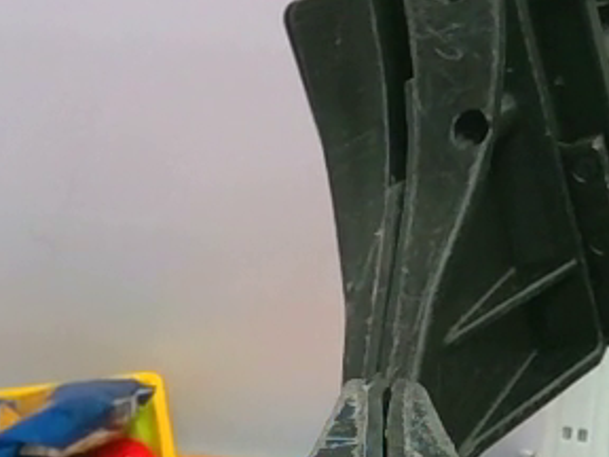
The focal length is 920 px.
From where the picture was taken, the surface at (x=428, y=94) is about 7.7 inches away.
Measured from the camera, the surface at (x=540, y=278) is 8.0 inches away.
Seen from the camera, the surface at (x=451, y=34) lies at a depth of 7.7 inches.
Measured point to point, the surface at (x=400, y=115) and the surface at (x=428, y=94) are 0.4 inches apart.
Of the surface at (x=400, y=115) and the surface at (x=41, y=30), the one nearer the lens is the surface at (x=400, y=115).
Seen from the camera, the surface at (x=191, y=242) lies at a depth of 38.6 inches.
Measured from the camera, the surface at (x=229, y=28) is 35.3 inches away.
